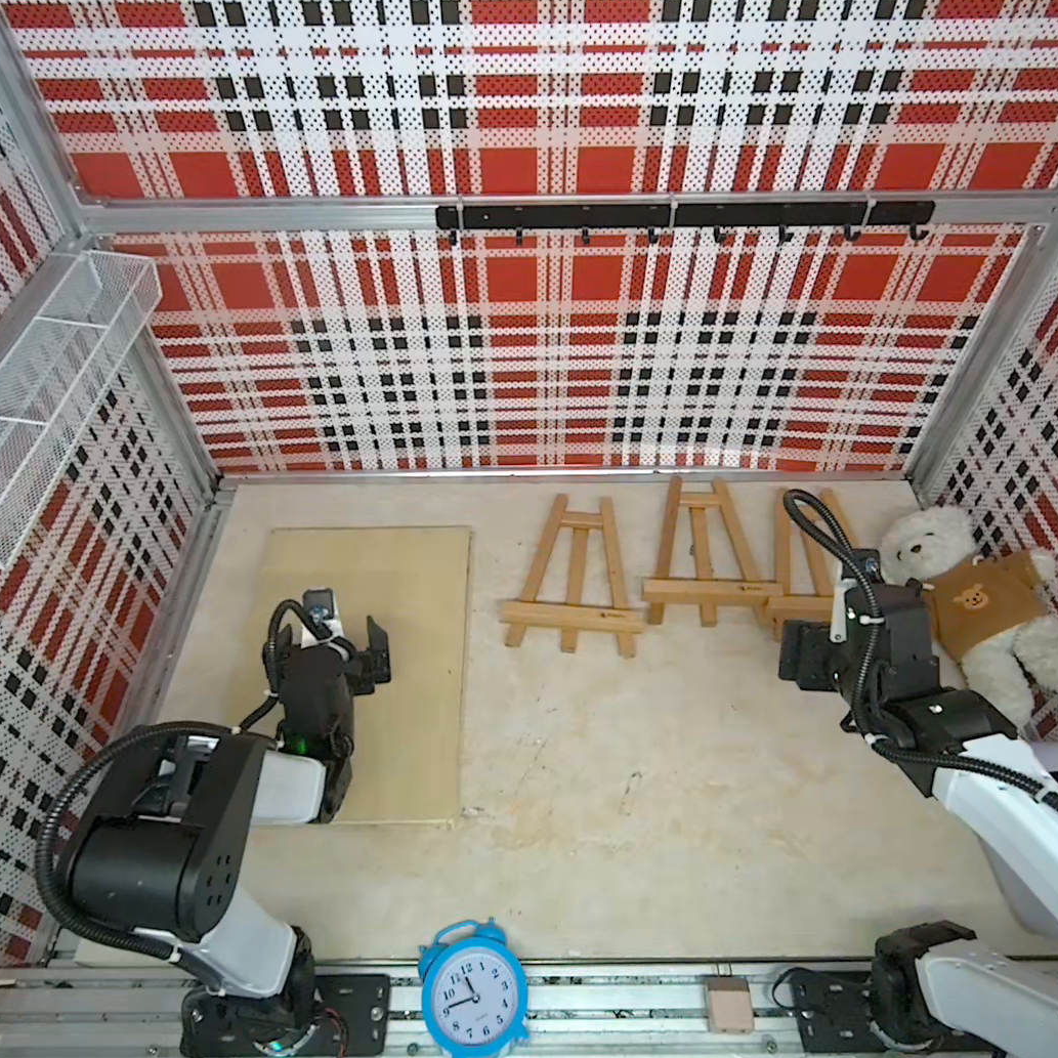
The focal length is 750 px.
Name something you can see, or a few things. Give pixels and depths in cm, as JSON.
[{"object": "small beige box on rail", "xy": [728, 998], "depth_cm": 74.8}, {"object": "blue alarm clock", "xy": [474, 979], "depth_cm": 75.0}]
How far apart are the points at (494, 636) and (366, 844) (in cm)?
31.3
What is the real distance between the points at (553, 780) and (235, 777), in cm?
48.6
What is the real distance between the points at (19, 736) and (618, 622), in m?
0.714
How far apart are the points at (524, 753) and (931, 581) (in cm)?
59.3
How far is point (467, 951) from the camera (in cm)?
75.6
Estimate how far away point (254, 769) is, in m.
0.516
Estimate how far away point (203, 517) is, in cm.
123.8
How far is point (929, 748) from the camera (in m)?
0.567
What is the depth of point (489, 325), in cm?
107.0
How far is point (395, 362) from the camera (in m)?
1.123
